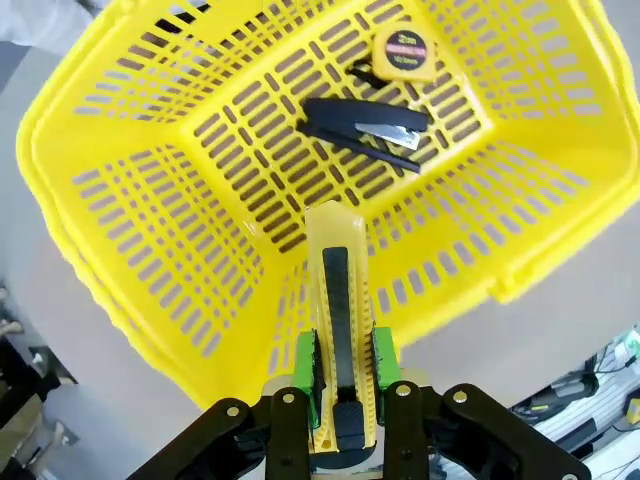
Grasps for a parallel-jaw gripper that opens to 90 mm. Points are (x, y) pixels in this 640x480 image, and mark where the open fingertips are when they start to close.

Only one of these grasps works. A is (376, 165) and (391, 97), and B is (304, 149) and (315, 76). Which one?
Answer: A

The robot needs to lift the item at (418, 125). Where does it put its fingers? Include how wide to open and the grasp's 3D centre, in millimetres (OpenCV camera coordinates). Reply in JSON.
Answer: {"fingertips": [[353, 161], [372, 89]], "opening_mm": 72, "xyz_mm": [42, -113, 330]}

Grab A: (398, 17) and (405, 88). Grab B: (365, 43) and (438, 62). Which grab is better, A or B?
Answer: A

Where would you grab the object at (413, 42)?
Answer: [[376, 22], [410, 92]]

